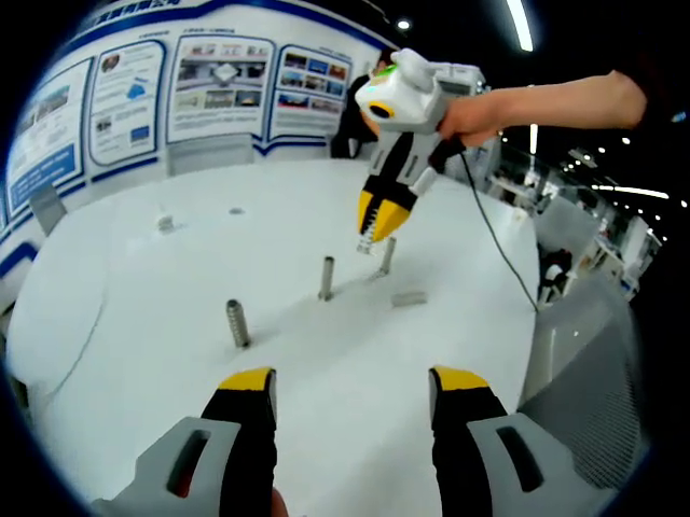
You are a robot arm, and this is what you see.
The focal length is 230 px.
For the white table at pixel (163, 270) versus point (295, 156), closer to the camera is the white table at pixel (163, 270).
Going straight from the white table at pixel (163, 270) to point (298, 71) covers 2.449 m.
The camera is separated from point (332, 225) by 0.472 m.
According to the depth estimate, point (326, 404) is 0.172 m from the camera.
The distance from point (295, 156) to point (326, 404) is 2.565 m.
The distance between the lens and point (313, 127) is 2.227 m.
